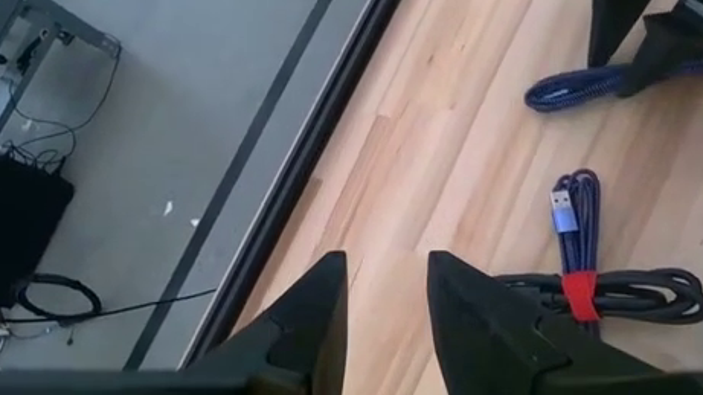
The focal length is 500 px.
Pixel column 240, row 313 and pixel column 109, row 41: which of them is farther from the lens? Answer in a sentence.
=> That would be pixel column 109, row 41.
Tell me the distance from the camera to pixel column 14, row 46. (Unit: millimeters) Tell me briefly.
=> 2413mm.
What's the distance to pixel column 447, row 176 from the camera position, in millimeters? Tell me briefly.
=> About 405mm.
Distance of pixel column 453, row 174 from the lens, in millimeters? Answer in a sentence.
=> Its depth is about 404mm.
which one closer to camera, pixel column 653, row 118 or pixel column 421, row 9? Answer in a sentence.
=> Pixel column 653, row 118 is the nearer one.
